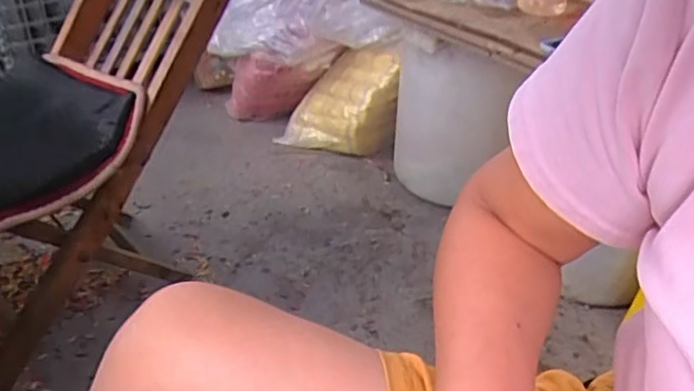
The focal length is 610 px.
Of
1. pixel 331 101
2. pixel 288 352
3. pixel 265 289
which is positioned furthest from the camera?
pixel 331 101

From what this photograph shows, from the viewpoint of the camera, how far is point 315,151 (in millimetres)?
1548

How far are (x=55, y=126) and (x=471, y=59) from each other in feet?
2.460

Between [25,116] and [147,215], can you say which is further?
[147,215]

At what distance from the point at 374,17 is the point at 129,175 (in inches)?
25.14

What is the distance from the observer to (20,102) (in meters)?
1.027

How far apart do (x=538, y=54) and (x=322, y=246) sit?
58.2cm

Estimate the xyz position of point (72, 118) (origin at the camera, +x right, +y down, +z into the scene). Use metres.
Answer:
(-0.456, -0.127, 1.017)

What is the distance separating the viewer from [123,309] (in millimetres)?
1153

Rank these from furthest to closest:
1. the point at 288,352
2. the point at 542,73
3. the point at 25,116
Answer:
the point at 25,116 > the point at 288,352 > the point at 542,73

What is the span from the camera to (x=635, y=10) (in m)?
0.236

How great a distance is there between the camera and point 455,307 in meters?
0.340

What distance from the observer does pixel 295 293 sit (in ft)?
3.925

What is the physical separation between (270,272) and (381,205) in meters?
0.329

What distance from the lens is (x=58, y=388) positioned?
1.009 meters

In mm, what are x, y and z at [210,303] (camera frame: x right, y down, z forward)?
(-100, 79, 449)

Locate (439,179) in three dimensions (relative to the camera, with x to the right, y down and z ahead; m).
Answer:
(0.205, -0.036, 1.357)

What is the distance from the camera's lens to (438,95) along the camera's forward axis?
1261 millimetres

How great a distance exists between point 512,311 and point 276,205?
1.108 meters

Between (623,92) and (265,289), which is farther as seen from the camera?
(265,289)

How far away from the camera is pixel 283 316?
0.465 meters

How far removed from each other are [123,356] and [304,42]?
1.063 m

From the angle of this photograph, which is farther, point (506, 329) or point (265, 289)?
point (265, 289)
